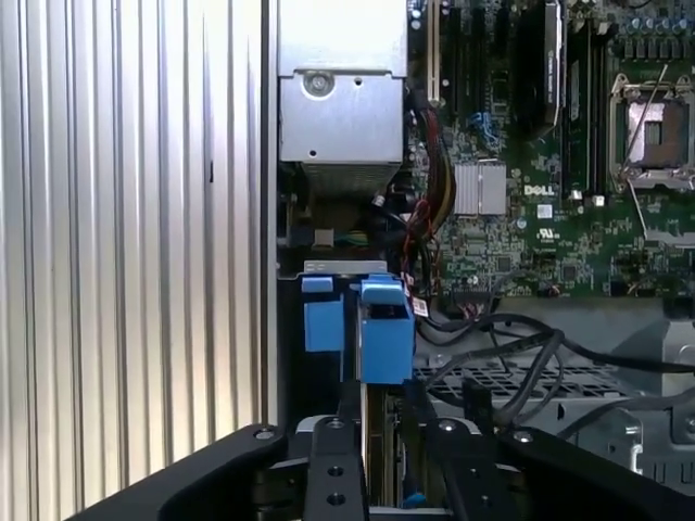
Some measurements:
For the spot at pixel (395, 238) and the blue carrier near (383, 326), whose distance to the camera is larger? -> My answer is the spot at pixel (395, 238).
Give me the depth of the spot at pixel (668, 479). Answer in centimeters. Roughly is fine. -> It's about 30 centimeters away.
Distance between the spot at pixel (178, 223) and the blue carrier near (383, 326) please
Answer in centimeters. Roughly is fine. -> Straight line: 25 centimeters.
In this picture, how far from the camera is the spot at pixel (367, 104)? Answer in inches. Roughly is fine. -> That's 9 inches.
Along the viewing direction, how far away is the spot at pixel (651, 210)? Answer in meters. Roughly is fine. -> The camera is 0.38 meters from the spot at pixel (651, 210).
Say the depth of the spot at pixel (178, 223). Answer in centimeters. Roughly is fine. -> Its depth is about 37 centimeters.
